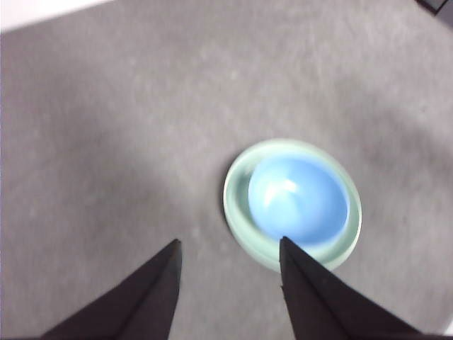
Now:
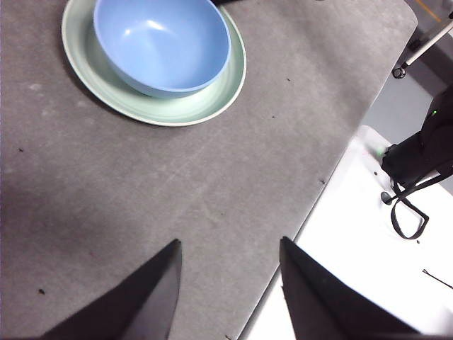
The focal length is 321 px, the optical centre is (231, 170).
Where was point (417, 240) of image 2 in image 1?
out of view
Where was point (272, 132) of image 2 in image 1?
[383, 278]
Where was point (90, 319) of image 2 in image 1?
on the gripper
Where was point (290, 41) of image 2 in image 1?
[411, 176]
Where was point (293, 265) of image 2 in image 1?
on the gripper
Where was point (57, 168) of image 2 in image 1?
[205, 302]
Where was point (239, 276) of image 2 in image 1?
out of view
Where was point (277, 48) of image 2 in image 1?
[396, 185]
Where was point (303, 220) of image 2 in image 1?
out of view
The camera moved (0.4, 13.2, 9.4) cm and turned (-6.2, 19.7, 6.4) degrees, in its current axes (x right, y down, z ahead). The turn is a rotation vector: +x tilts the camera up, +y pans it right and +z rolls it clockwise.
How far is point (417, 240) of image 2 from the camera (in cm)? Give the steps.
Same point in image 1: out of view, so can't triangulate
Estimated depth: about 44.6 cm
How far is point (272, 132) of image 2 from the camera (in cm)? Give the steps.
Same point in image 1: (383, 278)
Lens distortion: small
With the camera's turn undone = (383, 278) rotated by (6.2, -19.7, -6.4) degrees = (268, 222)
Disparity in y = 222 - 132 = 90 px
Pixels from centre = 222 - 170 = 52 px
Depth = (focal length * move down - pixels from centre * move ahead) / disparity = (321 * 13.2 - 52 * 9.4) / 90 = (4237.2 - 488.8) / 90 = 3748.4 / 90 = 41.6 cm
